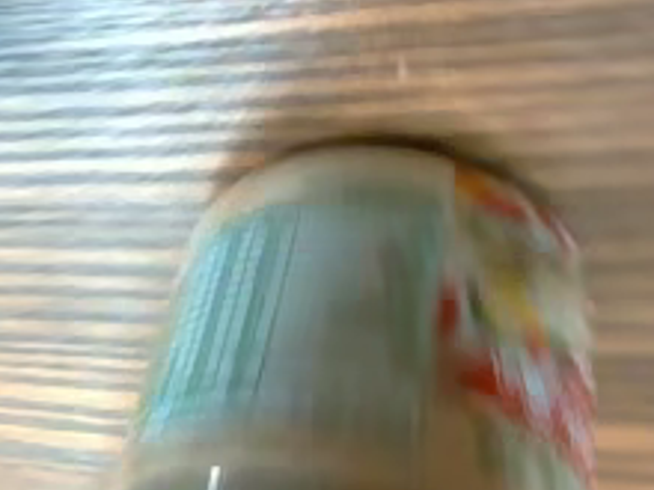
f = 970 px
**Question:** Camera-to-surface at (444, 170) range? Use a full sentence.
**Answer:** The surface at (444, 170) appears at a camera distance of 14.5 centimetres.

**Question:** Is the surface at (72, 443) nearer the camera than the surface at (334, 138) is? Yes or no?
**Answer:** no

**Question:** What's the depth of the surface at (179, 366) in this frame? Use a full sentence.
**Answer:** The image puts the surface at (179, 366) at a depth of 13.3 centimetres.

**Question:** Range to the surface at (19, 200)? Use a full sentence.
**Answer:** Relative to the camera, the surface at (19, 200) sits at a depth of 17.6 centimetres.

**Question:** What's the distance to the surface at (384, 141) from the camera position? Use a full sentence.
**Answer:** The estimated depth of the surface at (384, 141) from the camera is 15.1 centimetres.

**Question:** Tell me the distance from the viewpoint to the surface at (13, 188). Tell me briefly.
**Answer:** The surface at (13, 188) is at a depth of 17.4 centimetres.

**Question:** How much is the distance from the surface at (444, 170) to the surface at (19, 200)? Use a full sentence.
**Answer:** Taking depth into account, the surface at (444, 170) and the surface at (19, 200) are 8.1 centimetres apart.

